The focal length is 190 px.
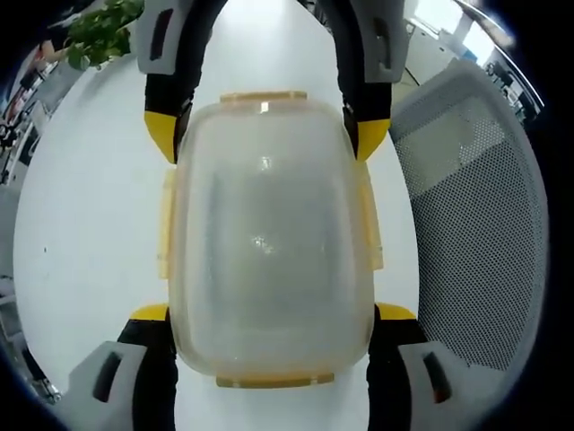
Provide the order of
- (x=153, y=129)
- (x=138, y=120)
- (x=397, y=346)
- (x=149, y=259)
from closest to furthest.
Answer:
(x=397, y=346), (x=153, y=129), (x=149, y=259), (x=138, y=120)

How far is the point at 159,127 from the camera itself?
0.09m

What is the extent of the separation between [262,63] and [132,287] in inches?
14.13

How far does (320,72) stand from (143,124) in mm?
281

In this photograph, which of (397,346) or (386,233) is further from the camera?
(386,233)

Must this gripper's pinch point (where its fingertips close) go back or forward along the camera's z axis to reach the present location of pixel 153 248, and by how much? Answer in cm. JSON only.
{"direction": "forward", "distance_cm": 3.4}

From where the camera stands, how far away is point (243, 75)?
222 mm

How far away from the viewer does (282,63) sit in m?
0.23

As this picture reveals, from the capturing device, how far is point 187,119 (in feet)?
0.34

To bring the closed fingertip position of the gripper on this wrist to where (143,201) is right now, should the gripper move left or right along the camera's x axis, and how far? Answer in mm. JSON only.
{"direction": "left", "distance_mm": 149}

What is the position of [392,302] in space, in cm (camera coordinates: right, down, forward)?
(11.2, 8.4, 15.3)

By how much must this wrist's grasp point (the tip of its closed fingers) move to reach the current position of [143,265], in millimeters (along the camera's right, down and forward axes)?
(-138, -2, 30)

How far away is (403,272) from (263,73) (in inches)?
12.52

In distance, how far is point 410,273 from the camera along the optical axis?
160 millimetres

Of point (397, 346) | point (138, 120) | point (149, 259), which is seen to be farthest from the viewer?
point (138, 120)

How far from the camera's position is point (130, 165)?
18.1 centimetres

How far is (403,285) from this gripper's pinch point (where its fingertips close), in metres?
0.13

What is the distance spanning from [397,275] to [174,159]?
221 mm

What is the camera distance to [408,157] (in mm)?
212

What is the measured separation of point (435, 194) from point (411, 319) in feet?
0.61

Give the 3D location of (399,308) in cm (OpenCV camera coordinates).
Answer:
(7.1, 5.4, 8.8)

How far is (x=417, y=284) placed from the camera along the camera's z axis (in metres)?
0.16

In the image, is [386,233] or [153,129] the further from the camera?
[386,233]

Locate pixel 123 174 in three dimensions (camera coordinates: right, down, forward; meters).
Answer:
(-0.202, -0.056, 0.178)

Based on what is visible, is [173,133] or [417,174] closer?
[173,133]

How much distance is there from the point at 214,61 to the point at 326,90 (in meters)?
0.20

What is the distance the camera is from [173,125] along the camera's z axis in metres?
0.09
